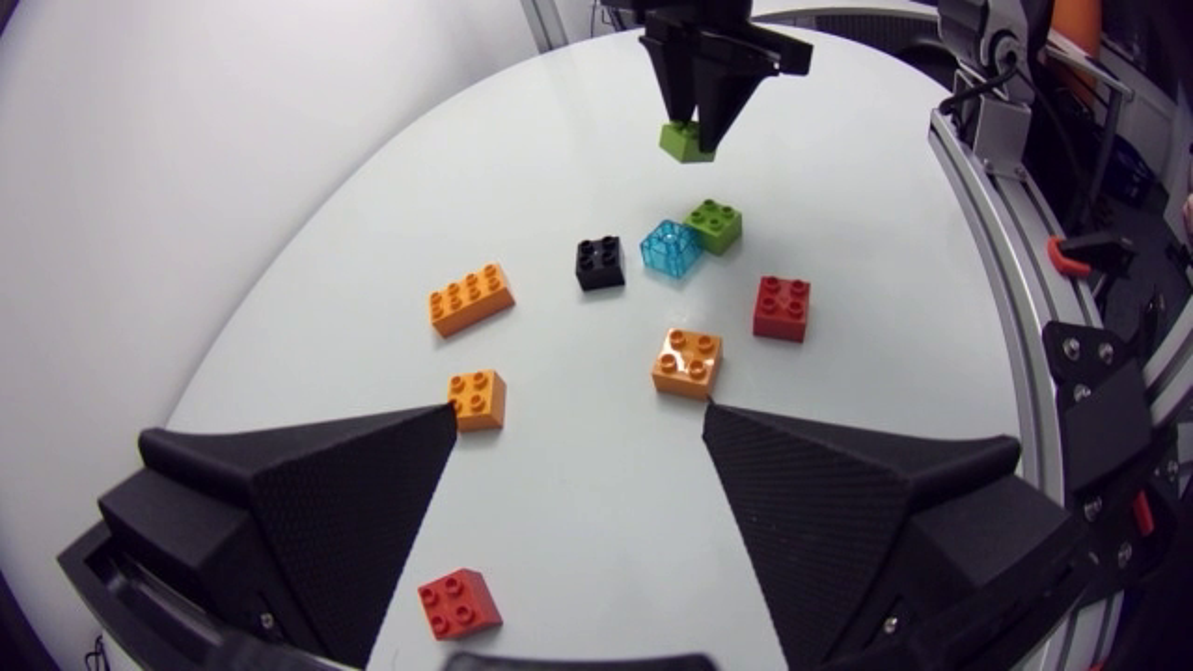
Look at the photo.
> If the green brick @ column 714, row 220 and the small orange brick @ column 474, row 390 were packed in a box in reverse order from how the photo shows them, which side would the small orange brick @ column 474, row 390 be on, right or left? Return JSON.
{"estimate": "right"}
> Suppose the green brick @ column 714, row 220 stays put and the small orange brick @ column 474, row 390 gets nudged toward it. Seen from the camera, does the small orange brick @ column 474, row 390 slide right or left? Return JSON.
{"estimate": "right"}
